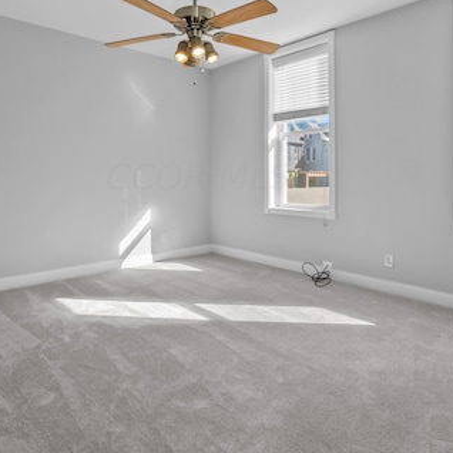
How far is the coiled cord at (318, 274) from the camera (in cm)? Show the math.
Edges: (302, 272), (331, 273)
True span ≈ 31.2 cm
Apparent span = √((331 - 302)² + (273 - 272)²) = 29 px
Focal length ≈ 390 px
Depth = focal length · true span / apparent span = 390 · 31.2 / 29 = 419.6 cm
